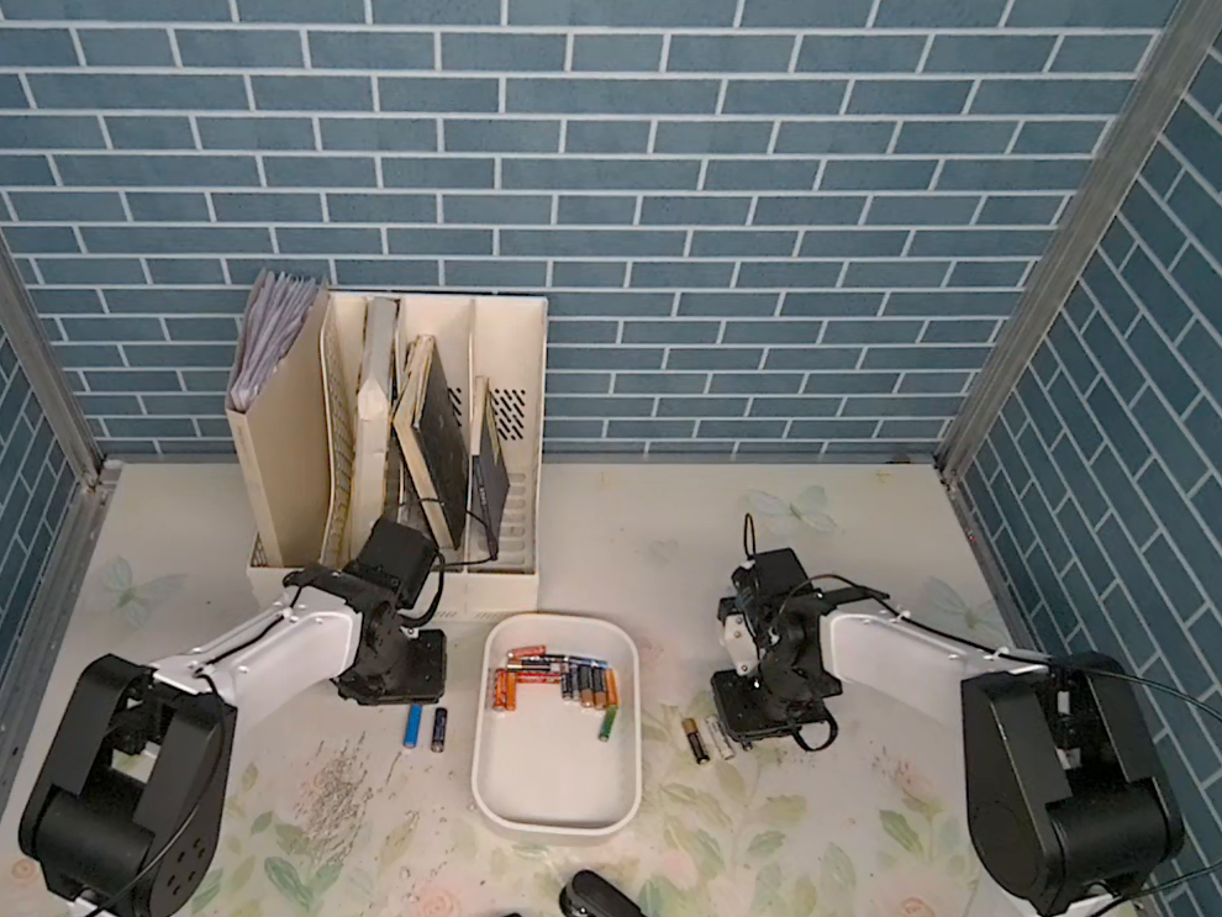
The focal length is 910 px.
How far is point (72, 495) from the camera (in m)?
1.248
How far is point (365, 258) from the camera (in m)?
1.036
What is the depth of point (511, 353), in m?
1.072
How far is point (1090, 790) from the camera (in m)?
0.517
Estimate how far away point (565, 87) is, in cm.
88.9
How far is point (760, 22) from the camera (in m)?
0.847
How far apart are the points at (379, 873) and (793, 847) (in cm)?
40.8
